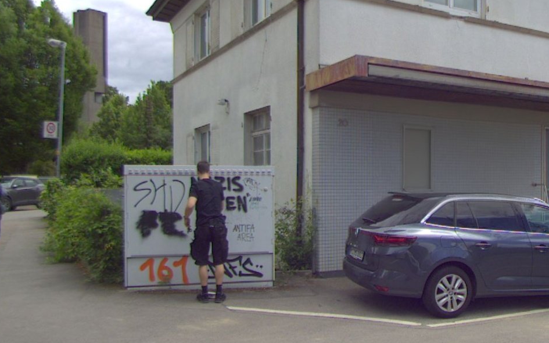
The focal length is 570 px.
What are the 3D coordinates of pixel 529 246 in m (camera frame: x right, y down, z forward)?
(3.23, 0.91, 6.82)

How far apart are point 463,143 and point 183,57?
8939 millimetres

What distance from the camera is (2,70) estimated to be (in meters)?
32.8

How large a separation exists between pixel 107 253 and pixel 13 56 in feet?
90.2

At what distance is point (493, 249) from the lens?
22.5ft

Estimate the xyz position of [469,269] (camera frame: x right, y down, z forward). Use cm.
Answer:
(241, 117, 678)

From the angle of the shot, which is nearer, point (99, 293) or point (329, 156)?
point (99, 293)

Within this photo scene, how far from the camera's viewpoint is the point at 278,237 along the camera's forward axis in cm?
907

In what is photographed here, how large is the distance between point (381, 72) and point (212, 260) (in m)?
3.35

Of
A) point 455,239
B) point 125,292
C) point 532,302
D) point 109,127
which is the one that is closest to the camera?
point 455,239

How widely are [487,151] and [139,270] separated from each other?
255 inches

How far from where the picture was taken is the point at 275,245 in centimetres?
929

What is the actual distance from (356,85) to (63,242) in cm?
581

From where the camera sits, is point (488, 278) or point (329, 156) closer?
point (488, 278)

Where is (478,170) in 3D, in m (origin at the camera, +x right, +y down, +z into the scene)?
(3.86, -0.03, 10.36)

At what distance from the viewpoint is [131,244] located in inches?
319

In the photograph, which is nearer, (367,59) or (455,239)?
(455,239)

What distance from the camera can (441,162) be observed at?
32.8 feet

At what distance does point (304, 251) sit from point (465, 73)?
370 cm

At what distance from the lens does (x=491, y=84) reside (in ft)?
28.8

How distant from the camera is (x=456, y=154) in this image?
10.0m

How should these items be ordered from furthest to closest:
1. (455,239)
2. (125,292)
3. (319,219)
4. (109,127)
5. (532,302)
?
(109,127)
(319,219)
(125,292)
(532,302)
(455,239)

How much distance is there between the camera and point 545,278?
6.96 metres
